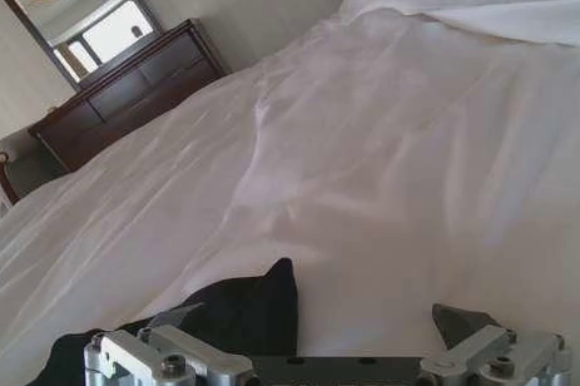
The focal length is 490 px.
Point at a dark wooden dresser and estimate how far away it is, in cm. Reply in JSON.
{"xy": [178, 63], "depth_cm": 276.4}
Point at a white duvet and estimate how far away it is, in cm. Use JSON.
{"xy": [429, 153], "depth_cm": 26.6}
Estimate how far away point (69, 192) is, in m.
1.046
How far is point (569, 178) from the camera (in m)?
0.185
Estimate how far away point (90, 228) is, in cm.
57.9
